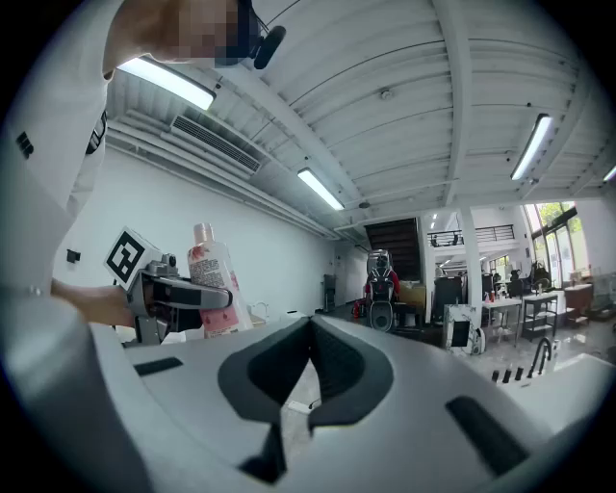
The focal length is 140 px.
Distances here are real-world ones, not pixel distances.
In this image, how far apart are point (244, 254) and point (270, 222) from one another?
0.981m

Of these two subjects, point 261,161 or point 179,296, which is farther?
point 261,161

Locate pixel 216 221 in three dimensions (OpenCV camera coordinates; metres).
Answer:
(-1.658, -0.416, 2.251)

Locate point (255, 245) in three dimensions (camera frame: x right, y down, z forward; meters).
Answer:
(-1.136, -0.015, 2.855)

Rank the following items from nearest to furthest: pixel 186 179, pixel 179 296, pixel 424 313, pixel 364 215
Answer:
pixel 179 296 < pixel 186 179 < pixel 424 313 < pixel 364 215

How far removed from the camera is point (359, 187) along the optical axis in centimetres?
268.1

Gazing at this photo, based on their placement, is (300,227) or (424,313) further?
(300,227)

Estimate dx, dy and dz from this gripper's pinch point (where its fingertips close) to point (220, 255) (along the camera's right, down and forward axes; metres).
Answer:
(-0.132, -0.038, 0.096)

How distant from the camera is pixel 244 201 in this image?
8.568 feet

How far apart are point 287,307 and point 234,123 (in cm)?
365.7

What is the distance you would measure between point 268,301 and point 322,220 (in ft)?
9.173

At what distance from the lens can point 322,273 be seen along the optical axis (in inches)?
183.74

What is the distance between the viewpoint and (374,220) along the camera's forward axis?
353.0cm

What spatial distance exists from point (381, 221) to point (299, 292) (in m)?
2.846

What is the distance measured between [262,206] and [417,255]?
4.650m

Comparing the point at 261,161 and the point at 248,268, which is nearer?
the point at 261,161

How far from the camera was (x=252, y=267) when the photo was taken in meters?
2.742

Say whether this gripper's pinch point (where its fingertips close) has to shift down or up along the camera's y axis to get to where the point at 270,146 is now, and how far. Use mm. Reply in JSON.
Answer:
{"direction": "up", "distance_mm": 1516}

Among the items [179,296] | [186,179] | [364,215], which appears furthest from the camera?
[364,215]

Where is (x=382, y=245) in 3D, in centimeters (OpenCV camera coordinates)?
(224.1, -2.3, 427.5)

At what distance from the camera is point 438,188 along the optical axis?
2251 millimetres

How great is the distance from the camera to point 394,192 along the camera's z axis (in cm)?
229.4

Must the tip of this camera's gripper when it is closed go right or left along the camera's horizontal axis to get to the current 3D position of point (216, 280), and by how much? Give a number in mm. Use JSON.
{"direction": "left", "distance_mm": 130}

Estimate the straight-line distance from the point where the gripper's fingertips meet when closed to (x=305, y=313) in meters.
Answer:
4.139

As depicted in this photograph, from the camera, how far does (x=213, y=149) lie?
1.548 metres

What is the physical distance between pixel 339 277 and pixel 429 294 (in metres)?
3.227

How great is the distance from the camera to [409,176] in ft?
7.089
